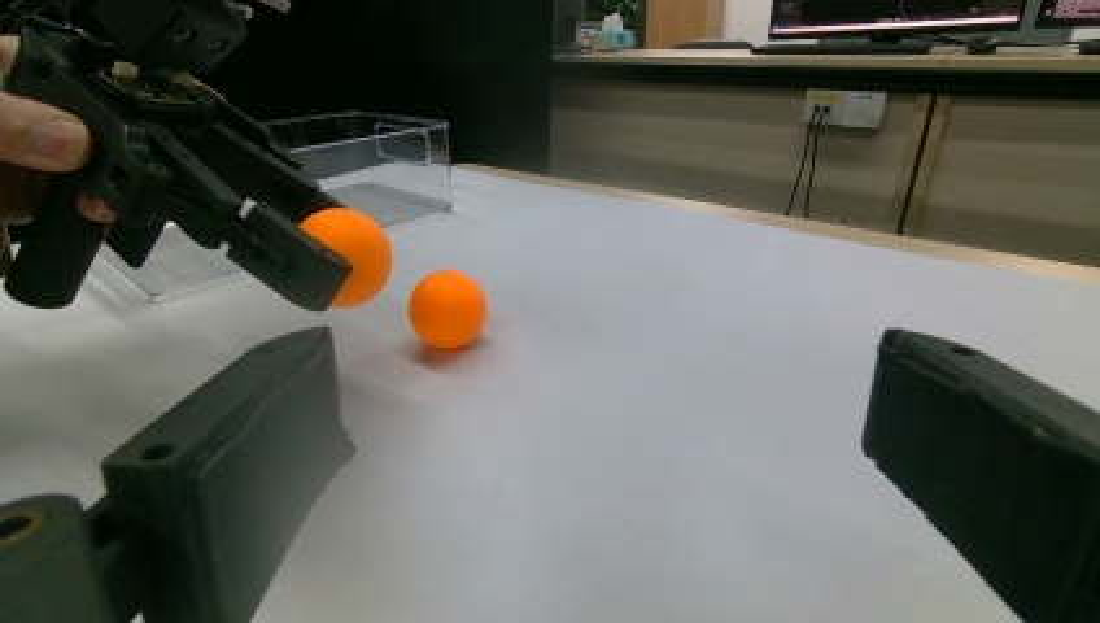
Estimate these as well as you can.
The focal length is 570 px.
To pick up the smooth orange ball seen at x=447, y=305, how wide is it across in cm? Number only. 3.7
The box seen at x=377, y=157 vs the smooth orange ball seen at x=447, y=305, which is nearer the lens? smooth orange ball
